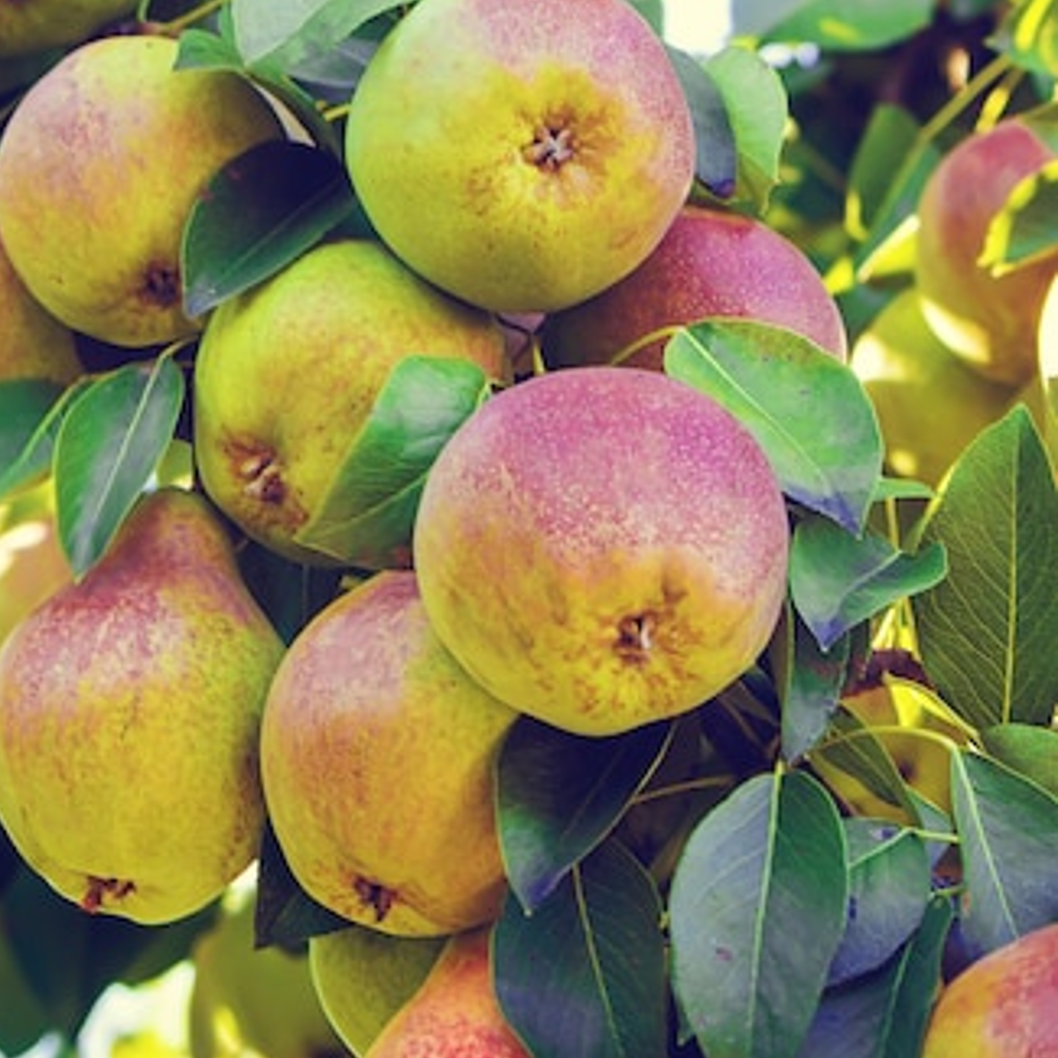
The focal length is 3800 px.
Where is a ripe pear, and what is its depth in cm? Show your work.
Location: (135, 721)
Opposite edges: (105, 913), (170, 489)
Span in the image = √((170 − 105)² + (913 − 489)²) = 429 px
Actual span ≈ 9.6 cm
Distance = focal length × actual span / span in the image = 3800 × 9.6 / 429 = 85.0 cm
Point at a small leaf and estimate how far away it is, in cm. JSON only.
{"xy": [756, 926], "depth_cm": 76.5}
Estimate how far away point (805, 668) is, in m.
0.812
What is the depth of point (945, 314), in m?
1.112
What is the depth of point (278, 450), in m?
0.877
